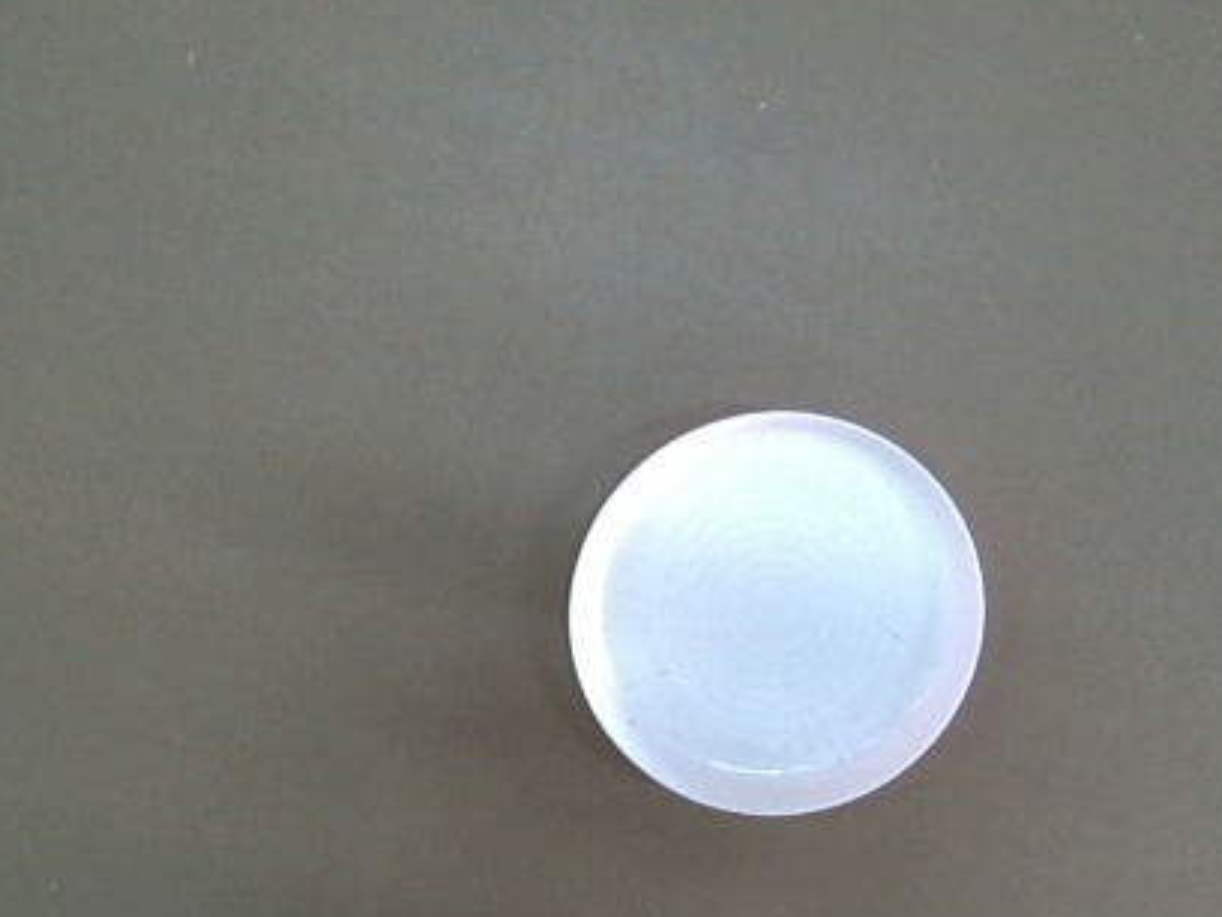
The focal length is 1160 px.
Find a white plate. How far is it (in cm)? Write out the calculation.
Pixel: (777, 606)
Opposite edges: (570, 614), (983, 614)
Size in the image = 983 - 570 = 413 px
Physical size: about 18.5 cm
Distance = focal length * physical size / size in the image = 1160 * 18.5 / 413 = 52.0 cm
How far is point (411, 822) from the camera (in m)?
0.544
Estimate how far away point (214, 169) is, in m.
0.489
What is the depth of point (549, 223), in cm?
49.8
